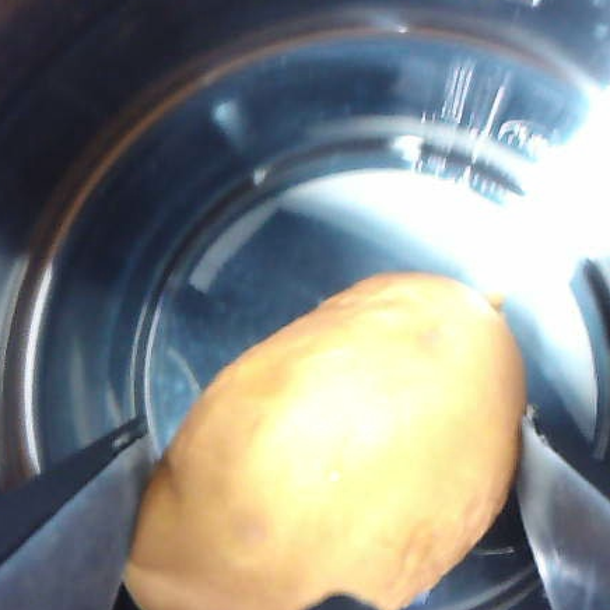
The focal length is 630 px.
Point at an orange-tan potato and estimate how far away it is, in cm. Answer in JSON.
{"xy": [350, 410], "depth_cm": 10.5}
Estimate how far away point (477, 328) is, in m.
0.125
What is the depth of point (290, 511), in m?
0.101
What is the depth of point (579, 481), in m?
0.105
